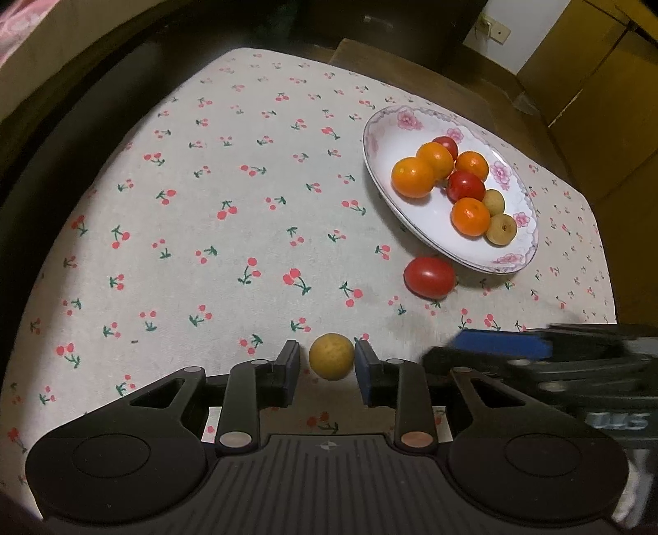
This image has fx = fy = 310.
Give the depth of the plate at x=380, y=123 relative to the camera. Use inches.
Approximately 9.7in.

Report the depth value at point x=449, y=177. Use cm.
Approximately 25.1cm.

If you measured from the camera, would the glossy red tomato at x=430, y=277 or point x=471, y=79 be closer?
The glossy red tomato at x=430, y=277 is nearer.

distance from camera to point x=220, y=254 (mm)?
It's about 188mm away.

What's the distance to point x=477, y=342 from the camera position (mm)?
Around 160mm.

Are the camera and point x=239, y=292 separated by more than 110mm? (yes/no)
Yes.

